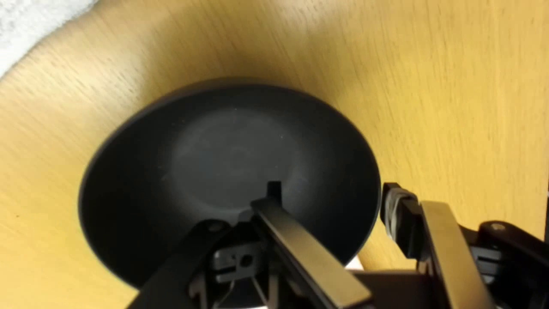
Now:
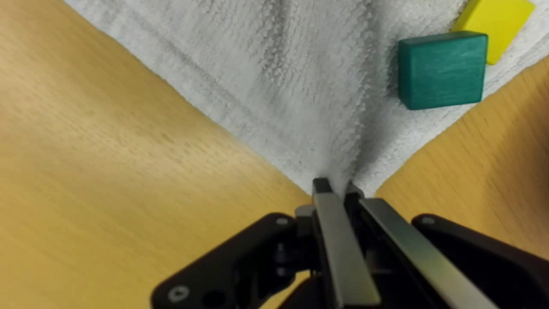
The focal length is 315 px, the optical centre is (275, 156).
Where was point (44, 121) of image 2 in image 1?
out of view
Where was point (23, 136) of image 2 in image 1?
out of view
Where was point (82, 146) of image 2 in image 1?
out of view
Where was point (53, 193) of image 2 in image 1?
out of view
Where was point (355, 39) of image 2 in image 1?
out of view
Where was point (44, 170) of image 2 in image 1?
out of view
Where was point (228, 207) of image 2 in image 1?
out of view
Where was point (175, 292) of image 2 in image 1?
on the gripper
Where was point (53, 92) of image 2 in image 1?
out of view
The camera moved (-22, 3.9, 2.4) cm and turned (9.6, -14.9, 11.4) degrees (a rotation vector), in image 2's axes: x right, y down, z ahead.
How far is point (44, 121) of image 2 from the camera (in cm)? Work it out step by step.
Same point in image 1: out of view, so can't triangulate
Estimated depth ≈ 19.6 cm
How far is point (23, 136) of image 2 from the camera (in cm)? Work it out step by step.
Same point in image 1: out of view, so can't triangulate
Estimated depth ≈ 20.0 cm
